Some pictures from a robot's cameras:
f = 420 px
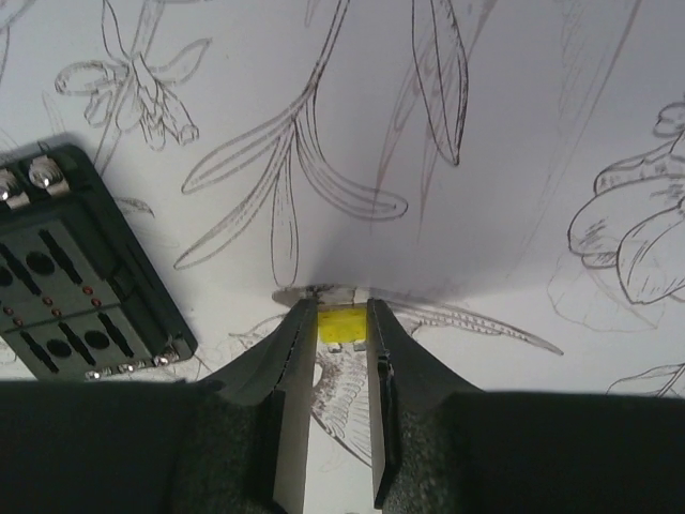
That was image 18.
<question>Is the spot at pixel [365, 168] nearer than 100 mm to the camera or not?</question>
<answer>no</answer>
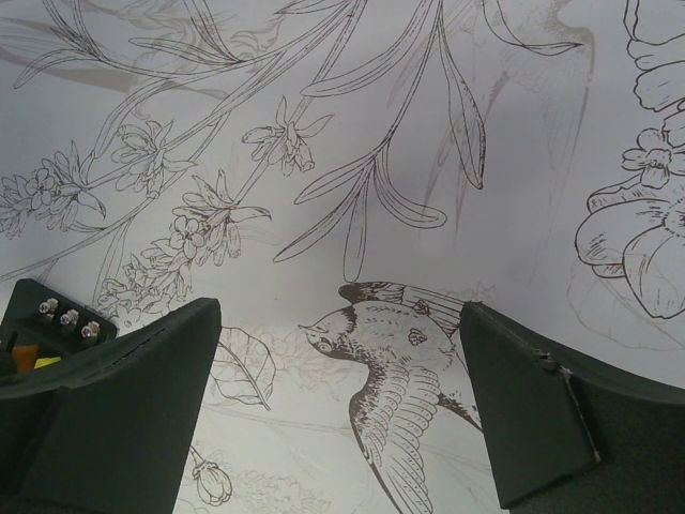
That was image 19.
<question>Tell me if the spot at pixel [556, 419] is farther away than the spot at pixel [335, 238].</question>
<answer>no</answer>
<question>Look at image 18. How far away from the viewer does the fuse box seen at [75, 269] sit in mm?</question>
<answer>approx. 124 mm</answer>
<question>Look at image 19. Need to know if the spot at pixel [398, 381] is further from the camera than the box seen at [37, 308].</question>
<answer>no</answer>
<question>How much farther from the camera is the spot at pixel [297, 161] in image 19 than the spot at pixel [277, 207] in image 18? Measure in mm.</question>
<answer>68 mm</answer>
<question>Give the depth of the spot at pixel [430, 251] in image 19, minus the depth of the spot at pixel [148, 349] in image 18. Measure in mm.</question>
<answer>44 mm</answer>
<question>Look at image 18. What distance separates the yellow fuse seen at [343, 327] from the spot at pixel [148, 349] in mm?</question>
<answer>approx. 66 mm</answer>
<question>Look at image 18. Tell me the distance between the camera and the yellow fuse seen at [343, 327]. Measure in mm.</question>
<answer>approx. 150 mm</answer>
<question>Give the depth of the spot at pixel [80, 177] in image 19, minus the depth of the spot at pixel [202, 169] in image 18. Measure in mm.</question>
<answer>104 mm</answer>
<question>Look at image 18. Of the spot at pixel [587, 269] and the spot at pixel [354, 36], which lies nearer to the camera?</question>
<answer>the spot at pixel [354, 36]</answer>
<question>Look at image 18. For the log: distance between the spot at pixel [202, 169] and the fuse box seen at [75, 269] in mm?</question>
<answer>approx. 48 mm</answer>
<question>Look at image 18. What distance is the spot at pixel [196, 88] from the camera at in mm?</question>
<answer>approx. 117 mm</answer>
